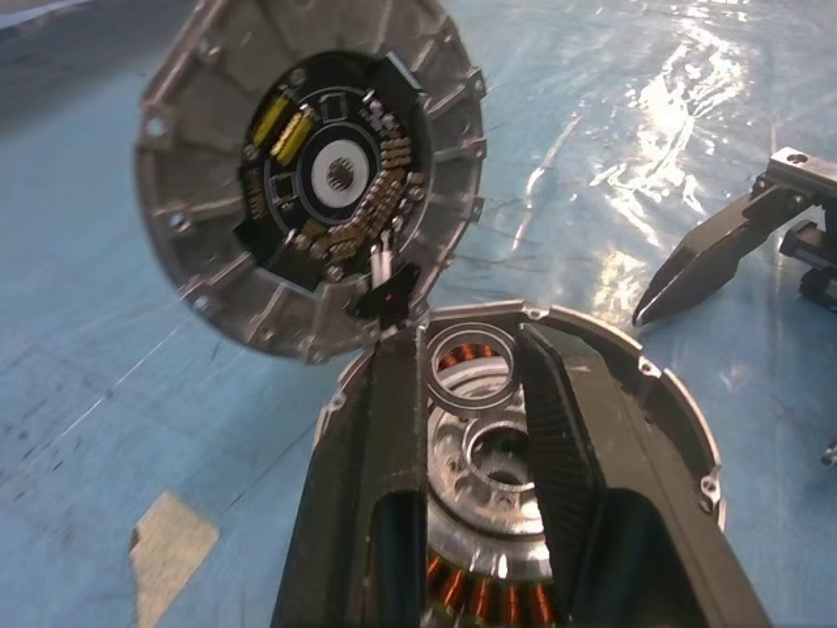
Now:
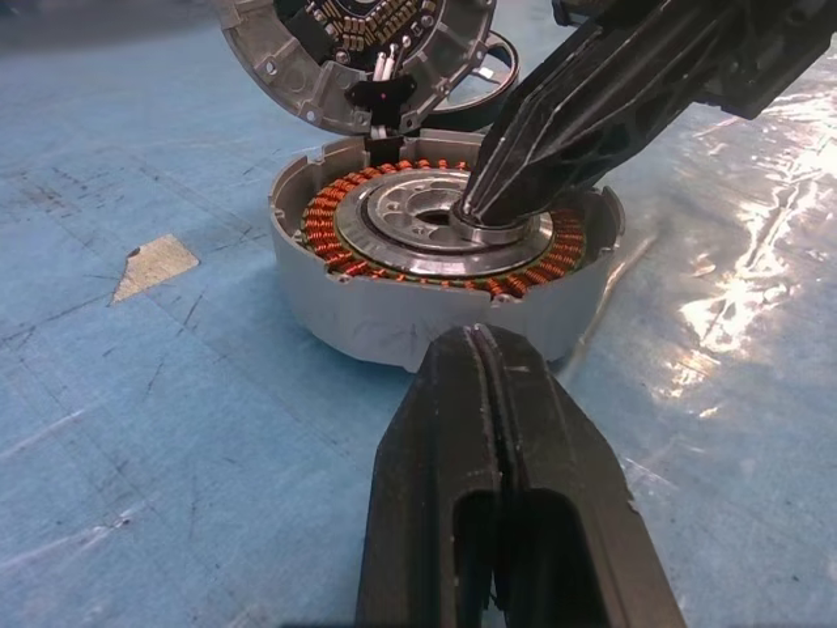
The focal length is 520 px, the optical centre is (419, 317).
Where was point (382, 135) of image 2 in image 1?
[392, 333]
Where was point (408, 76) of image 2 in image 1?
[410, 265]
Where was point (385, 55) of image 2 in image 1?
[378, 248]
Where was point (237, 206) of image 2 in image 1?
[225, 418]
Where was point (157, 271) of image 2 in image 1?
[174, 565]
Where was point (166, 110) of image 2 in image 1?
[75, 264]
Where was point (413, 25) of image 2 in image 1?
[402, 203]
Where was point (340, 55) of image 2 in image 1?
[333, 271]
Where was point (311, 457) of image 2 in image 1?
out of view
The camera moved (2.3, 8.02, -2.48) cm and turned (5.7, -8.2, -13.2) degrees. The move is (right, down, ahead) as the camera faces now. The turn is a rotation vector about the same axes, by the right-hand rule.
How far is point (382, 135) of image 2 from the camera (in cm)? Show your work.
Match in image 1: (392, 333)
Lens distortion: small
With the camera's turn undone = (392, 333) rotated by (-5.7, 8.2, 13.2) degrees = (457, 387)
Disparity in y = 387 - 135 = 252 px
Pixels from centre = 387 - 317 = 70 px
Depth = (focal length · move down - pixels from centre · move ahead) / disparity = (520 · 8.02 - 70 · (-2.48)) / 252 = (4170.4 - (-173.6)) / 252 = 4344 / 252 = 17.2 cm
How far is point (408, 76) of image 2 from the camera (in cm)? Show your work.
Match in image 1: (410, 265)
Lens distortion: small
With the camera's turn undone = (410, 265) rotated by (-5.7, 8.2, 13.2) degrees = (490, 324)
Disparity in y = 324 - 76 = 248 px
Pixels from centre = 324 - 317 = 7 px
Depth = (focal length · move down - pixels from centre · move ahead) / disparity = (520 · 8.02 - 7 · (-2.48)) / 248 = (4170.4 - (-17.36)) / 248 = 4187.76 / 248 = 16.9 cm
